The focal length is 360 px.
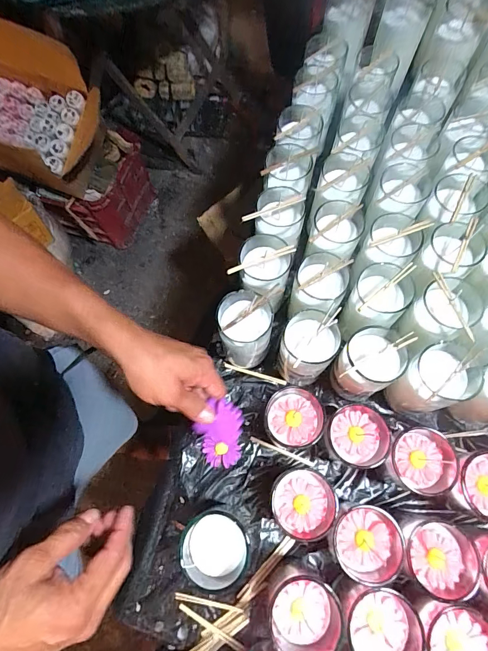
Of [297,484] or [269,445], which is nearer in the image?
[297,484]

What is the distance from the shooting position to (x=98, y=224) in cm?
129.2

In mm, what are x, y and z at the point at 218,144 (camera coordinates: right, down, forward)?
(-113, -809, 1585)

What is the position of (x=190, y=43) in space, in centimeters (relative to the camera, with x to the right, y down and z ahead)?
(-22.2, -116.5, 146.6)

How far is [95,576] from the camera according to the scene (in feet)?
0.942

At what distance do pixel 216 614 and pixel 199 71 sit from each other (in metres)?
1.966

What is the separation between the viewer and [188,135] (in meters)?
1.591

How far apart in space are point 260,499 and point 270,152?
0.489 m

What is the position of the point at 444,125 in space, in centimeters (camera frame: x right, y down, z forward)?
(30.7, -30.7, 54.5)

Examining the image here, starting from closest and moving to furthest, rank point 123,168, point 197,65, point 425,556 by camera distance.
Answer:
point 425,556 → point 123,168 → point 197,65

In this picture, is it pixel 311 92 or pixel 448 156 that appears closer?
pixel 448 156

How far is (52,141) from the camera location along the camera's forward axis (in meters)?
1.003

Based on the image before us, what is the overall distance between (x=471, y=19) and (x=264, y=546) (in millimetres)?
863

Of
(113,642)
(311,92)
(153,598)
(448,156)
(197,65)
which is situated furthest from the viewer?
(197,65)

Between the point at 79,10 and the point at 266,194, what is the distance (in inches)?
34.37

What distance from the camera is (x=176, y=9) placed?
1.197 meters

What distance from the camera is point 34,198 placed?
3.960 ft

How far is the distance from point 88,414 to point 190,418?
0.650ft

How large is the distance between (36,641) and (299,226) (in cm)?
48.1

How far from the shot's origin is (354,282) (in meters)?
0.447

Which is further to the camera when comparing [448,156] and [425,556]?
[448,156]

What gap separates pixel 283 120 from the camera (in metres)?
0.551

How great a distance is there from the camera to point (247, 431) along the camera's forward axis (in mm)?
495
